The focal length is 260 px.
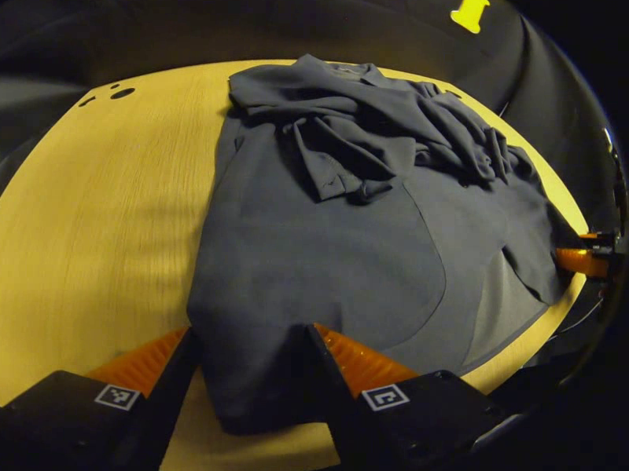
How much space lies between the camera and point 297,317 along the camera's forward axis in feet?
0.49

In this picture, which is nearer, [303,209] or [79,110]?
[303,209]

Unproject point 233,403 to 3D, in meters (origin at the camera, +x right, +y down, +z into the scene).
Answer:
(-0.039, 0.112, 0.110)

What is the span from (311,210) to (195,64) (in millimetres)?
539

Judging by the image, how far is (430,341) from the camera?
15.7 centimetres

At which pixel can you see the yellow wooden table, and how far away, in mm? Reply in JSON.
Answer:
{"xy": [96, 205], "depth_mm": 163}

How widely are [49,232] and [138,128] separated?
197 mm

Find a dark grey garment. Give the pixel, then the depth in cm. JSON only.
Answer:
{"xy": [316, 252], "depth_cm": 18.1}

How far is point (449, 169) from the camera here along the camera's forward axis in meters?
0.28

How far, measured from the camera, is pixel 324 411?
0.281 ft

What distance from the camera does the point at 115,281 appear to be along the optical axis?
132mm

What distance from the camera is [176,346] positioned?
0.10m

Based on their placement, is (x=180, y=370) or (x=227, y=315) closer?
(x=180, y=370)

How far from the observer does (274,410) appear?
0.11 meters

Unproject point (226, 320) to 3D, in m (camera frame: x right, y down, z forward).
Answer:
(-0.050, 0.059, 0.137)

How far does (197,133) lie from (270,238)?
0.590ft

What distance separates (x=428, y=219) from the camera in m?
0.23

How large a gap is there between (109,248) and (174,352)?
0.377 feet

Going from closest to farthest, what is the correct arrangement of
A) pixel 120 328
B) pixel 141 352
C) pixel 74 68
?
1. pixel 141 352
2. pixel 120 328
3. pixel 74 68
